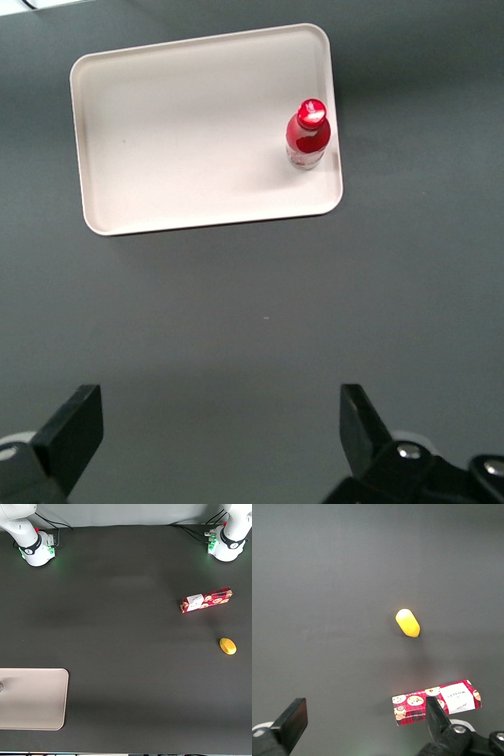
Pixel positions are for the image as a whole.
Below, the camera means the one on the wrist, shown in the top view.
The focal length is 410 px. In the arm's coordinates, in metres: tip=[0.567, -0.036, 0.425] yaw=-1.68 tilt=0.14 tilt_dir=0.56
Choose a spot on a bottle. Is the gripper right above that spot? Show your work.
Bottle: pixel (307, 134)
Going straight down, the gripper lands at: (264, 283)
Error right in the image ≈ 0.055 m
Error up in the image ≈ 0.173 m
Image right, in the arm's axes = (cos(yaw), sin(yaw)) = (cos(-1.68), sin(-1.68)) = (-0.109, -0.994)
Image up, in the arm's axes = (-sin(yaw), cos(yaw)) = (0.994, -0.109)
Move = error right × image right + error up × image up = 0.055 × (-0.109, -0.994) + 0.173 × (0.994, -0.109) = (0.166, -0.074) m
Target = tip + move = (0.567, -0.036) + (0.166, -0.074) = (0.733, -0.110) m
Distance to move = √(0.166² + (-0.074)²) = 0.182 m
Lined up (within 0.02 m)? 0.182 ≥ 0.02, so no
